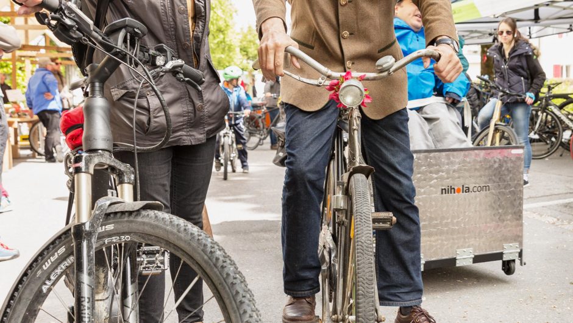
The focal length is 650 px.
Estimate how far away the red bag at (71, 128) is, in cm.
262.7
